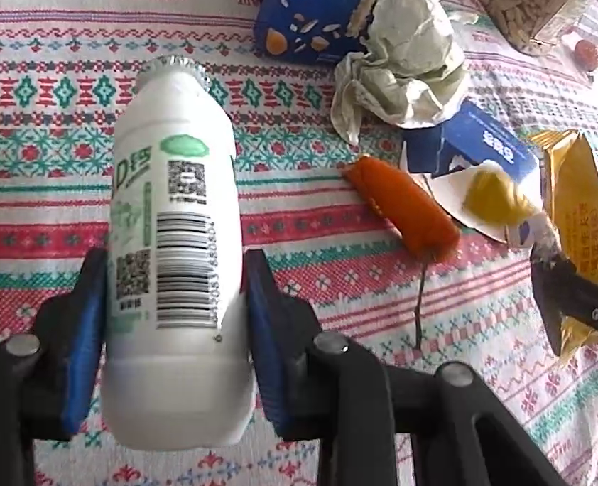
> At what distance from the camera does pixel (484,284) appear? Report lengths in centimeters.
23.1 cm
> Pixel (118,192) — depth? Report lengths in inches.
4.1 in
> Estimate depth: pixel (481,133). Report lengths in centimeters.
24.2 cm
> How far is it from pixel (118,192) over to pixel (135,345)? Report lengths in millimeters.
41 mm
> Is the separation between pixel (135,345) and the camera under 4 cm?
no
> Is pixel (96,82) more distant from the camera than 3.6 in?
yes
